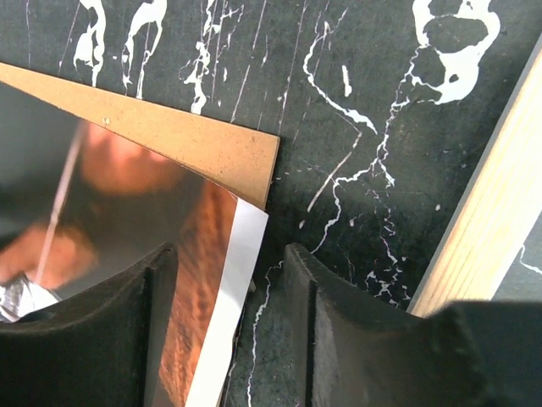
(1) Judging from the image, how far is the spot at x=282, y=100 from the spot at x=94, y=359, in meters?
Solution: 0.114 meters.
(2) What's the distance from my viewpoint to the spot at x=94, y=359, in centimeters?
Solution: 6.4 centimeters.
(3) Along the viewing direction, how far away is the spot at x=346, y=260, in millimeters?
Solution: 145 millimeters.
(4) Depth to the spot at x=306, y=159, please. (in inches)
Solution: 5.7 inches.
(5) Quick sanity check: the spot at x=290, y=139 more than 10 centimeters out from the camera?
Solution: Yes.
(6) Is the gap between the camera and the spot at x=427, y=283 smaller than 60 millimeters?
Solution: No.
